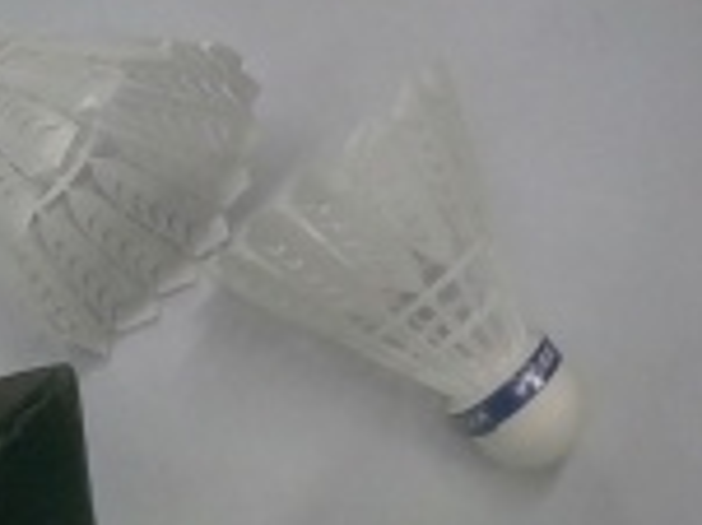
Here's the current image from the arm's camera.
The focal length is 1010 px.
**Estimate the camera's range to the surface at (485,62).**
Approximately 27.1 centimetres.

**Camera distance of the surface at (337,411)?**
Approximately 21.3 centimetres.

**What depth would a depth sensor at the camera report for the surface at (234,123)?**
Approximately 20.6 centimetres.

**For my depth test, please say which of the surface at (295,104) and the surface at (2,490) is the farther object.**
The surface at (295,104).

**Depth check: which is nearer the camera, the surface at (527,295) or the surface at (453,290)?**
The surface at (453,290).

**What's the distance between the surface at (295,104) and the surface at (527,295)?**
Approximately 7.2 centimetres.

